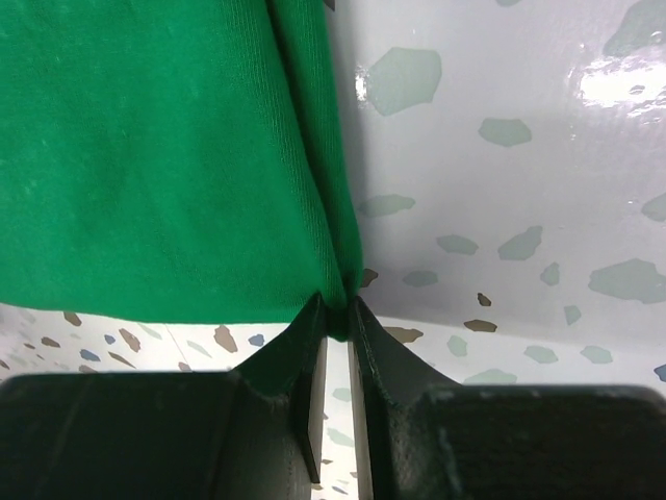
Question: In this photo, does the spot at (479, 190) lie less than 4.6 cm from the point the shot was taken from?
[A] No
[B] Yes
Answer: A

Question: In this photo, does the spot at (488, 236) lie less than 20 cm from the point the shot was taken from?
[A] Yes
[B] No
Answer: A

Question: In this photo, does the spot at (533, 369) lie less than 20 cm from the point the shot was taken from?
[A] No
[B] Yes
Answer: B

Question: In this photo, does the spot at (442, 274) lie less than 6.5 cm from the point the shot was taken from?
[A] No
[B] Yes
Answer: A

Question: In this photo, does the spot at (394, 203) lie less than 5 cm from the point the shot was taken from?
[A] No
[B] Yes
Answer: A

Question: In this photo, does the spot at (546, 39) lie less than 4 cm from the point the shot was taken from?
[A] Yes
[B] No
Answer: B

